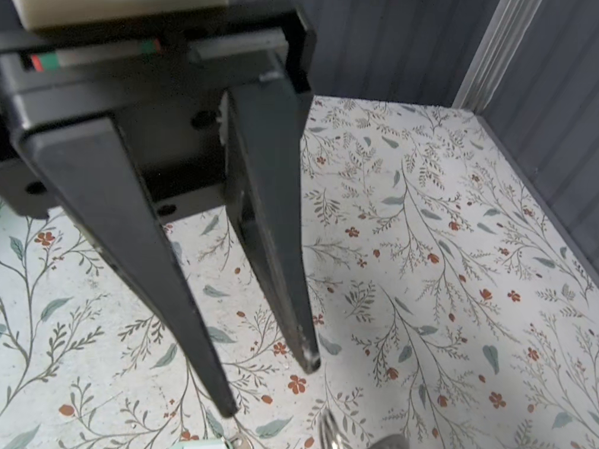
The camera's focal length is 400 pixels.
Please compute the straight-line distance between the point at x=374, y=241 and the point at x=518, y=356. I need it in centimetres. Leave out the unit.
20.4
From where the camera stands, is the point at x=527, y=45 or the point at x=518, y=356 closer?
point at x=518, y=356
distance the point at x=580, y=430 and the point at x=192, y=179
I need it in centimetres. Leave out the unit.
42.8
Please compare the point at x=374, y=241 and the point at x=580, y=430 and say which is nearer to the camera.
point at x=580, y=430
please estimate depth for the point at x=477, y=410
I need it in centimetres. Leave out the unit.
35.2
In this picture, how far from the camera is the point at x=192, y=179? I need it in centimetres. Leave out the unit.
15.8
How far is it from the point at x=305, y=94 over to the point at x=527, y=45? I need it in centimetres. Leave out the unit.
71.5
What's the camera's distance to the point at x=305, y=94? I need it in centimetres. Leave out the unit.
14.2
